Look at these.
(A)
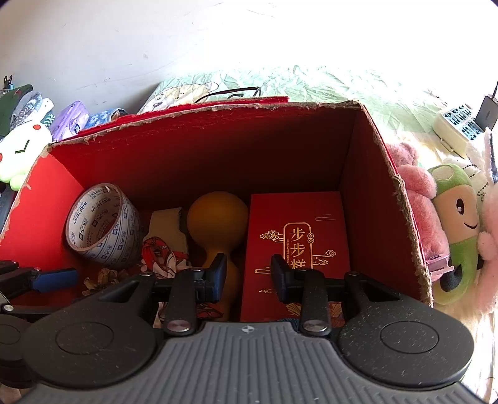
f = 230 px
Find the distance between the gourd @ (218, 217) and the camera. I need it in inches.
The distance between the lens and the gourd @ (218, 217) is 7.6 in.

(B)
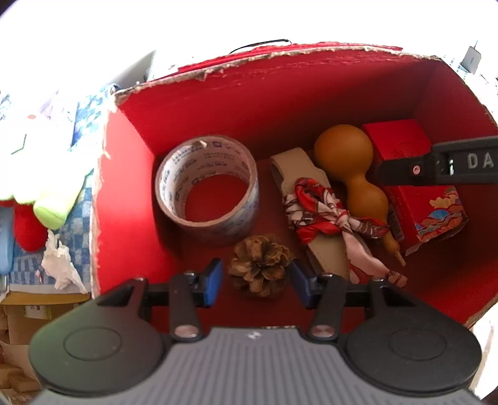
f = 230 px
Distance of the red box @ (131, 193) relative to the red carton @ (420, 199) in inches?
Going straight from the red carton @ (420, 199) to the red box @ (131, 193) covers 9.2 in.

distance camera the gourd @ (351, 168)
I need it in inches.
The depth of the gourd @ (351, 168) is 7.7 in.

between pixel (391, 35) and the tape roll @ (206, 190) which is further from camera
From the camera's viewpoint, the farther of pixel (391, 35) and the tape roll @ (206, 190) is pixel (391, 35).

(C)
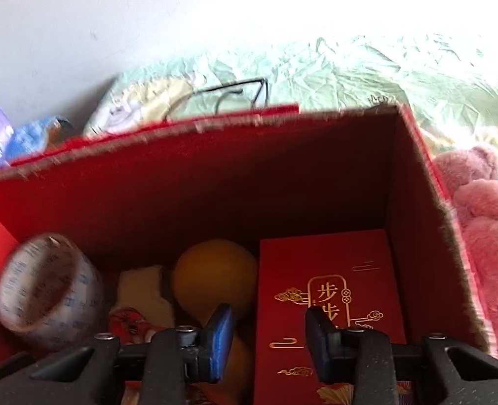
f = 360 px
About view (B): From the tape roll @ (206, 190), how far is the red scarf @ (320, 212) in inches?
The distance of the tape roll @ (206, 190) from the red scarf @ (320, 212) is about 4.7 in.

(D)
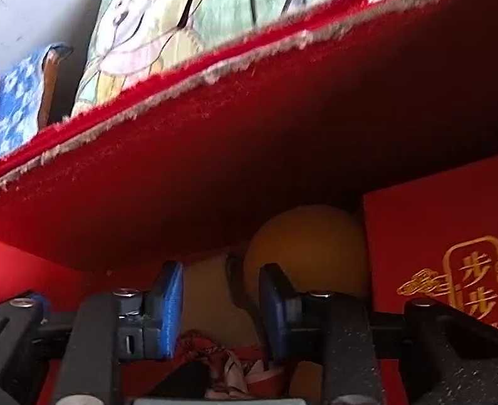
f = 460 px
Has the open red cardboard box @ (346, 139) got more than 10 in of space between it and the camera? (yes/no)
No.

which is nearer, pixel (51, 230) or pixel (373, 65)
Comparing how far pixel (51, 230) and pixel (373, 65) are from the camera, the nearer is pixel (373, 65).

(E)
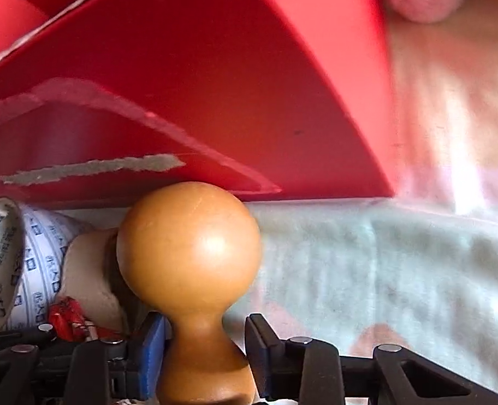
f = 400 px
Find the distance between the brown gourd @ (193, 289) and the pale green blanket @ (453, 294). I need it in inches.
Taking depth into account, the brown gourd @ (193, 289) and the pale green blanket @ (453, 294) are 3.7 in apart.

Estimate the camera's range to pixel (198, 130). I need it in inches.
From where the picture was taken, pixel (198, 130) is about 4.7 in away.

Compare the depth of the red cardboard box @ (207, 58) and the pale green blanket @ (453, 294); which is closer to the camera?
Of the red cardboard box @ (207, 58) and the pale green blanket @ (453, 294), nearest the camera position is the red cardboard box.

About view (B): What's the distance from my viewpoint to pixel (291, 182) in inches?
The image puts pixel (291, 182) at a depth of 7.6 in.

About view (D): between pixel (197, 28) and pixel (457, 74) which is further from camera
Ranking pixel (197, 28) and pixel (457, 74) by depth, the farther comes out as pixel (197, 28).

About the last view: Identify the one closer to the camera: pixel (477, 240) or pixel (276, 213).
Between pixel (477, 240) and pixel (276, 213), the one more in the foreground is pixel (477, 240).

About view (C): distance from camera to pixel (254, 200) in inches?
The distance from the camera to pixel (254, 200) is 8.6 in.

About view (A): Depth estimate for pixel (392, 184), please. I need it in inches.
From where the picture was taken, pixel (392, 184) is about 3.9 in away.

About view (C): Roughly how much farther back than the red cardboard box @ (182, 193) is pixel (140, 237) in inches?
With the red cardboard box @ (182, 193) set to zero depth, pixel (140, 237) sits at 1.3 in.

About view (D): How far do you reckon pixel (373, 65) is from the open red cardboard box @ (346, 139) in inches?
Going straight from pixel (373, 65) to the open red cardboard box @ (346, 139) covers 1.5 in.

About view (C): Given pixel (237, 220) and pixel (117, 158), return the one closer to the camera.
In the depth comparison of pixel (237, 220) and pixel (117, 158), the closer one is pixel (117, 158).

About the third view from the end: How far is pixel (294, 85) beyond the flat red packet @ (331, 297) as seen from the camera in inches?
The additional distance from the camera to pixel (294, 85), beyond the flat red packet @ (331, 297), is 9.3 in.

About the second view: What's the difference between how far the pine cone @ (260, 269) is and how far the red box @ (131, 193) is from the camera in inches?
Seen from the camera, the pine cone @ (260, 269) lies further off than the red box @ (131, 193) by about 1.2 in.

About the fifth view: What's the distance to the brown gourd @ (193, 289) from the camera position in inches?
The brown gourd @ (193, 289) is at a depth of 4.8 in.

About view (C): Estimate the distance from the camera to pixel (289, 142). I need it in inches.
Pixel (289, 142) is at a depth of 7.4 in.

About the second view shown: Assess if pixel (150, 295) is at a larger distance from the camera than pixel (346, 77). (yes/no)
No.

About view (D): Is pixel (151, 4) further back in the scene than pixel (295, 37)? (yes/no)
Yes.

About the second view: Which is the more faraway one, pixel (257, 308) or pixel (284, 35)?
Depth comparison of pixel (257, 308) and pixel (284, 35): the farther is pixel (284, 35).

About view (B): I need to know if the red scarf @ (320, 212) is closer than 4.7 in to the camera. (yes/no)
No.

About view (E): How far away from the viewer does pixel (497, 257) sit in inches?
Pixel (497, 257) is at a depth of 5.1 in.

